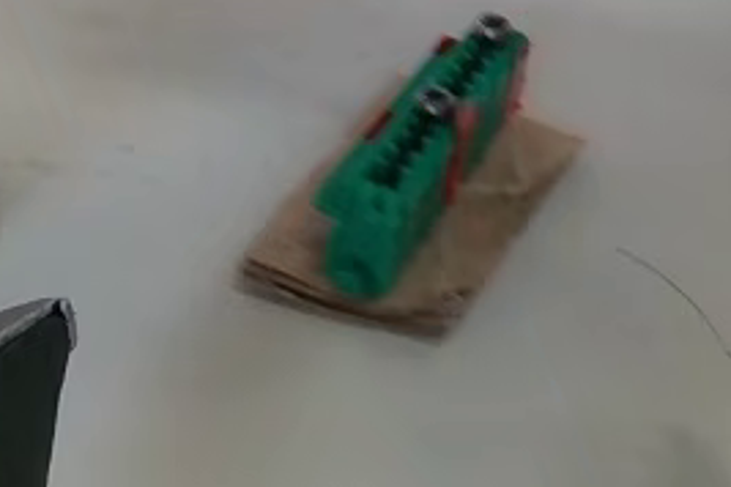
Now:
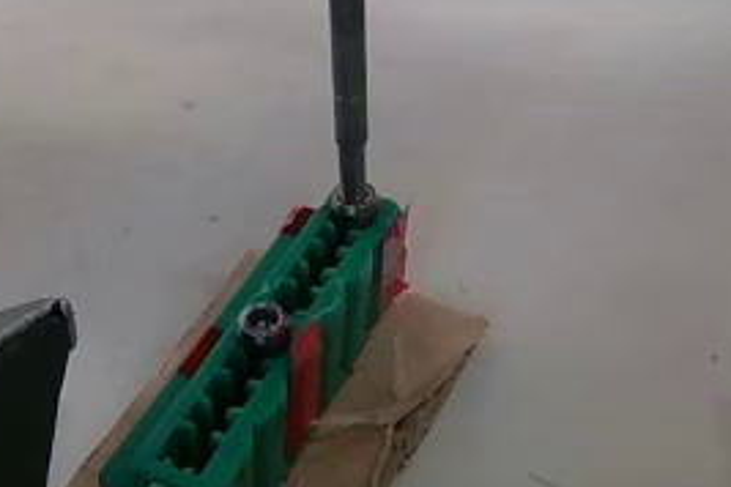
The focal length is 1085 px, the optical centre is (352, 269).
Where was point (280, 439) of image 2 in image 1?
[441, 186]
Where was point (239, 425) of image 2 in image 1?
[420, 164]
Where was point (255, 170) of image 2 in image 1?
[392, 21]
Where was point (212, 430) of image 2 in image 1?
[399, 166]
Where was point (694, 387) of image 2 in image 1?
out of view
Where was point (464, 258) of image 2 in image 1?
[563, 100]
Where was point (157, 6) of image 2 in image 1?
out of view
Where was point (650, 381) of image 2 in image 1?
[709, 196]
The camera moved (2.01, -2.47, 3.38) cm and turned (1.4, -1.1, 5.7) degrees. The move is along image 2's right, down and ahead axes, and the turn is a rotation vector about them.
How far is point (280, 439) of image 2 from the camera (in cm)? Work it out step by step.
Match in image 1: (441, 186)
Lens distortion: small
Without the rotation = (441, 186) rotated by (-1.4, 1.1, -5.7) degrees = (454, 203)
Parallax in y = 203 - 439 = -236 px
Pixels from centre = 203 - 269 = -66 px
Depth = (focal length * move down - pixels from centre * move ahead) / parallax = (1085 * (-2.47) - (-66) * 3.38) / (-236) = (-2679.95 - (-223.08)) / (-236) = -2456.87 / (-236) = 10.4 cm
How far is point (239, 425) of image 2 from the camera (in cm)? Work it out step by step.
Match in image 1: (420, 164)
Lens distortion: small
Without the rotation = (420, 164) rotated by (-1.4, 1.1, -5.7) degrees = (431, 183)
Parallax in y = 183 - 425 = -242 px
Pixels from centre = 183 - 269 = -86 px
Depth = (focal length * move down - pixels from centre * move ahead) / parallax = (1085 * (-2.47) - (-86) * 3.38) / (-242) = (-2679.95 - (-290.68)) / (-242) = -2389.27 / (-242) = 9.9 cm
